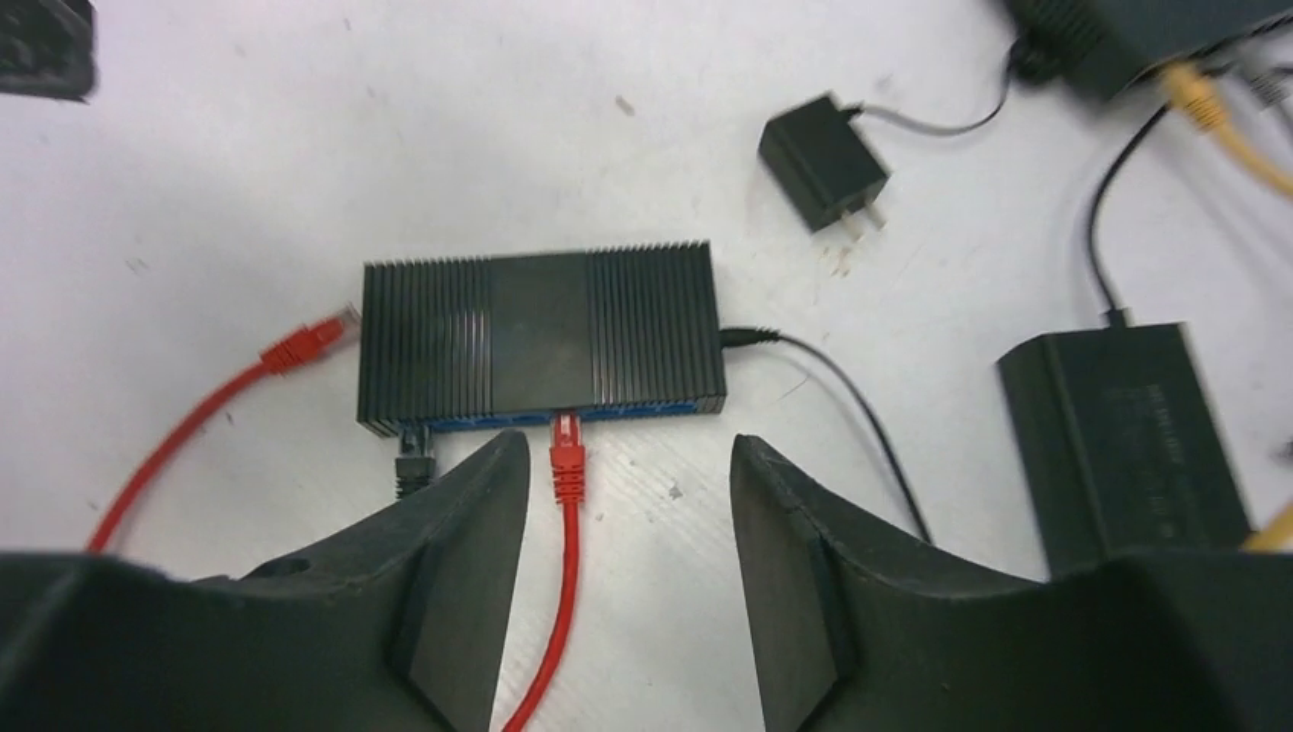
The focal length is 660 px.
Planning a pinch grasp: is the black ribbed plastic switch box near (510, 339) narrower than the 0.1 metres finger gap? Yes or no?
yes
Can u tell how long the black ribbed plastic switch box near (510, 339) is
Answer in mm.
137 millimetres end to end.
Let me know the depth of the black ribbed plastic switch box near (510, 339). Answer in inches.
It's roughly 10.1 inches from the lens.
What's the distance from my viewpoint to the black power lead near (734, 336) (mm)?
I'd estimate 268 millimetres.
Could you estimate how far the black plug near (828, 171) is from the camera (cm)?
Around 28.0 centimetres.
